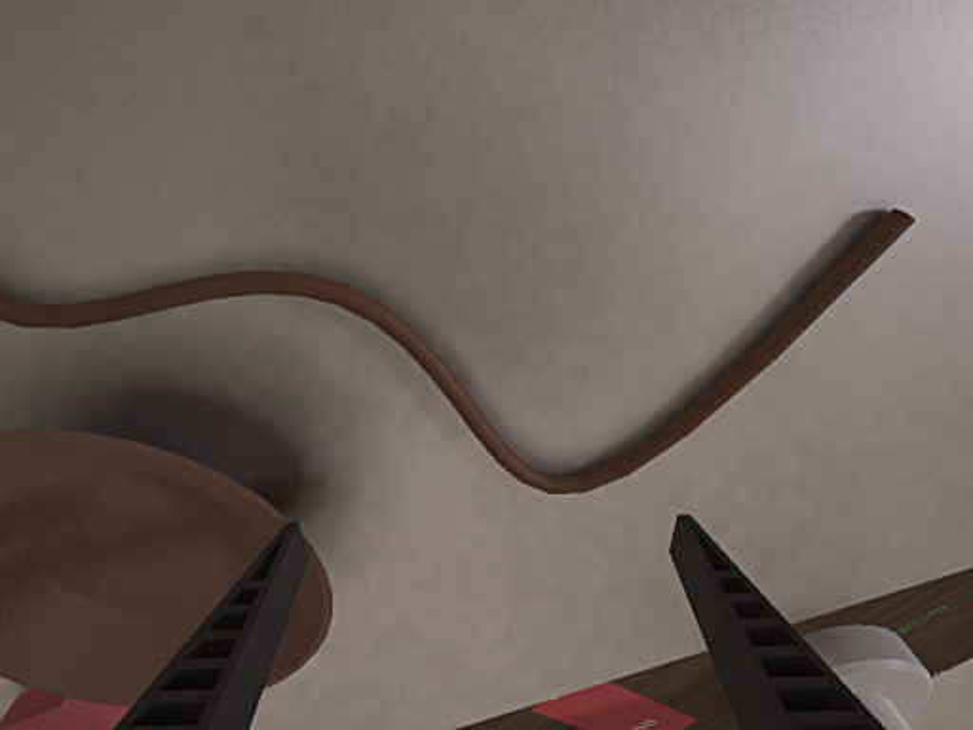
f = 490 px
Gripper tips nearest to the block or the plate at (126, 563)?
=> The plate, it's closer.
What distance is the spot at (145, 643) from the robot's fingertips?
=> I estimate 0.17m.
Given the gripper's current pointing direction, how far ahead of the fingertips is the spot at (614, 314)?
=> About 0.05m.
In which lateral direction, left or right, does the spot at (33, 637) sit relative to the gripper?
=> For the spot at (33, 637), it's left.
left/right + up/down from the gripper's centerline to the spot at (614, 314)
=> 0.04m right and 0.05m up in the end effector's frame.
